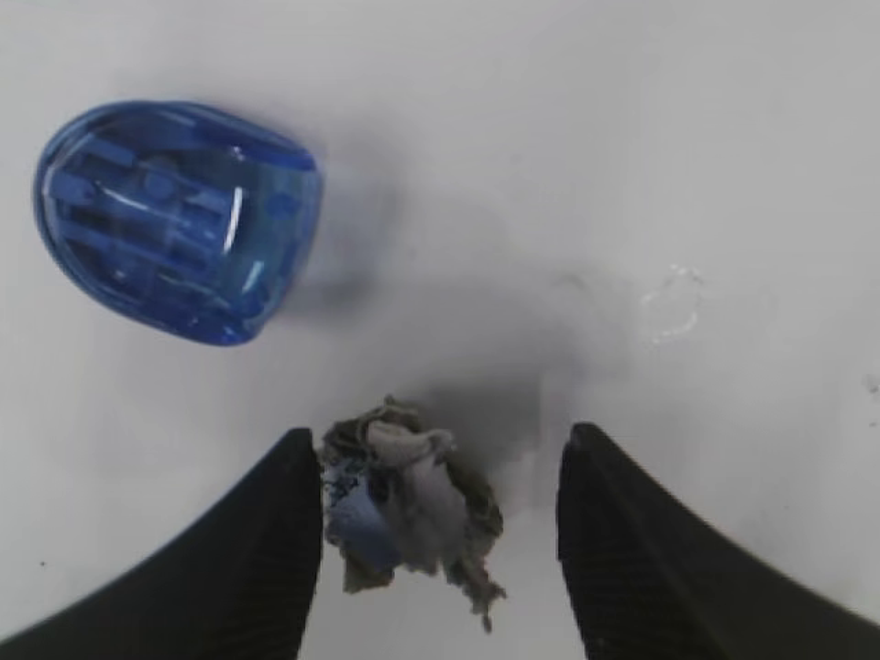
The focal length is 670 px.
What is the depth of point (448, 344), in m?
0.13
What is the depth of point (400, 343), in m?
0.13
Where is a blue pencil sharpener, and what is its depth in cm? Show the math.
Location: (176, 220)
Edge pixels: (131, 318), (212, 107)
Apparent span = sqrt((212 - 131)^2 + (318 - 107)^2) = 226 px
True span ≈ 3.7 cm
Depth = focal length * true span / apparent span = 670 * 3.7 / 226 = 11.0 cm
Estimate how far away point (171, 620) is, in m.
0.07
